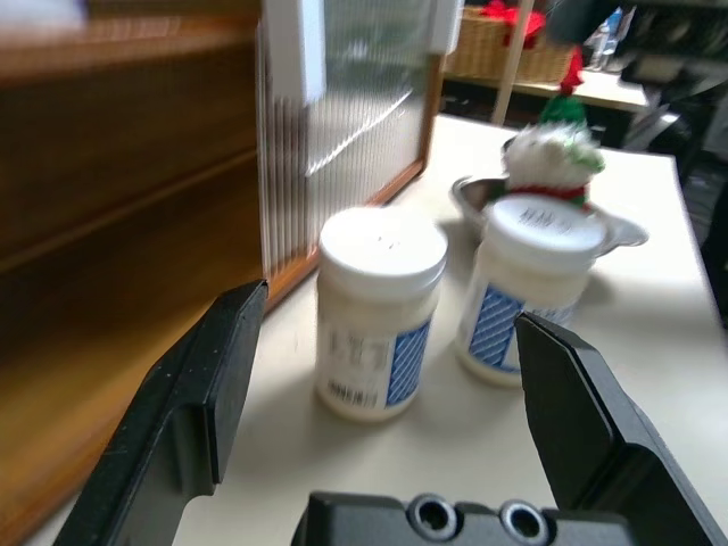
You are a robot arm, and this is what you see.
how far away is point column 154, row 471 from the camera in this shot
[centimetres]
6.2
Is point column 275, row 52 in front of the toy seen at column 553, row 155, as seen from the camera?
Yes
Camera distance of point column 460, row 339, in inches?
10.9
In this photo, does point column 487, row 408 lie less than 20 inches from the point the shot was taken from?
Yes
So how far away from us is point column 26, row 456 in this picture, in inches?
7.5
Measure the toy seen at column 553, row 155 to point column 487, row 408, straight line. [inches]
7.4
